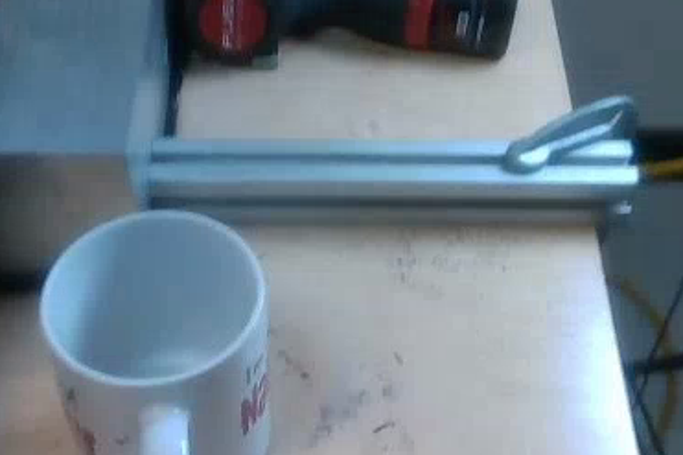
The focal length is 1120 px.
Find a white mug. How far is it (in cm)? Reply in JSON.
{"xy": [155, 299], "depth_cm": 46.1}
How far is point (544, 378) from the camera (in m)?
0.503
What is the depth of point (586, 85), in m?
1.504
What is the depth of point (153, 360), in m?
0.480
